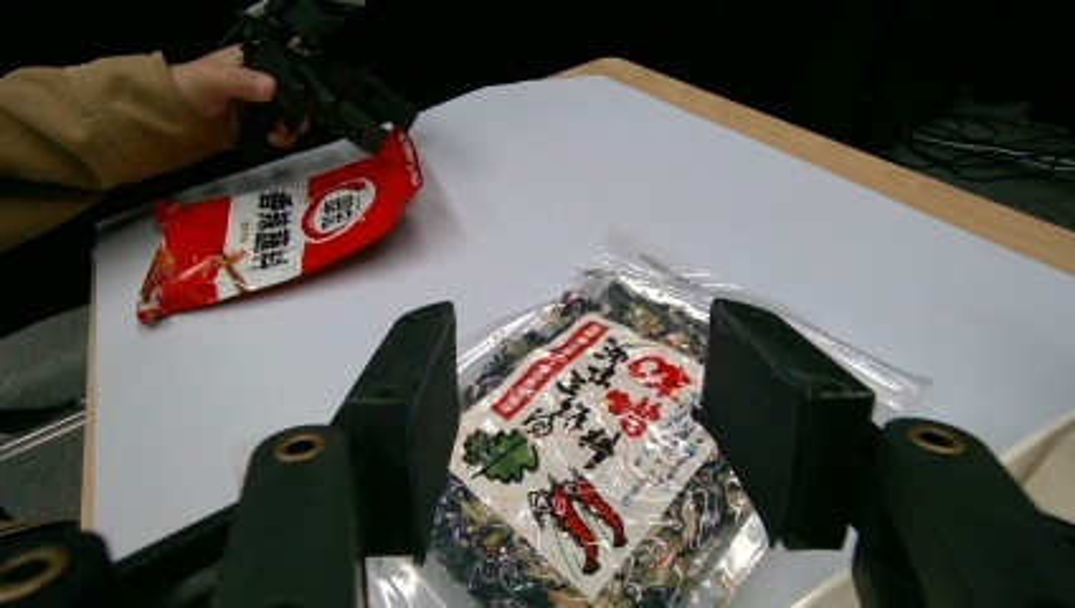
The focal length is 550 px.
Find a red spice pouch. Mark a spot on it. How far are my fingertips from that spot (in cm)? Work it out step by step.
Where the fingertips would meet: at (580, 336), depth ≈ 11.2 cm
Red spice pouch: at (244, 241), depth ≈ 41.7 cm
Forward = object depth - fingertip depth = 41.7 - 11.2 = 30.5 cm
Right of the fingertips ≈ -23.0 cm
Down from the fingertips ≈ -5.4 cm
Straight-line distance = √(forward² + right² + down²) = √(30.5² + (-23.0)² + (-5.4)²) = 38.6 cm
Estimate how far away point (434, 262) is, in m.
0.388
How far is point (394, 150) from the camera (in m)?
0.466
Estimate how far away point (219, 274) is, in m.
0.385
